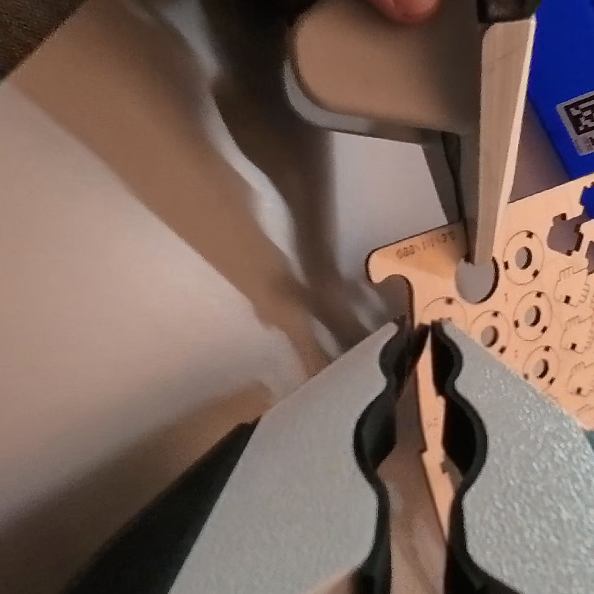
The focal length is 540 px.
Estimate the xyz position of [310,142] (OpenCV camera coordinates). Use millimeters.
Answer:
(8, -49, 193)

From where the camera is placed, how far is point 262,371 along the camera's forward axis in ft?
0.527

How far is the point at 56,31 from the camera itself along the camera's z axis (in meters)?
0.146

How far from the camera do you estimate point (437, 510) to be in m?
0.178

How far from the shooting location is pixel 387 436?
0.336 feet

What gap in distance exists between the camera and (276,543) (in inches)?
2.84

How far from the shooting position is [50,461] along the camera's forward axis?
0.123 meters

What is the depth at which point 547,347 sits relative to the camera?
0.183 m

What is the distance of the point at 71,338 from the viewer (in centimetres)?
13.1

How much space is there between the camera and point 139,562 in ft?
0.240

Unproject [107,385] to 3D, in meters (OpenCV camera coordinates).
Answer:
(-0.040, 0.022, 0.134)

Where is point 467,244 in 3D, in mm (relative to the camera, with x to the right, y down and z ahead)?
(54, -15, 165)
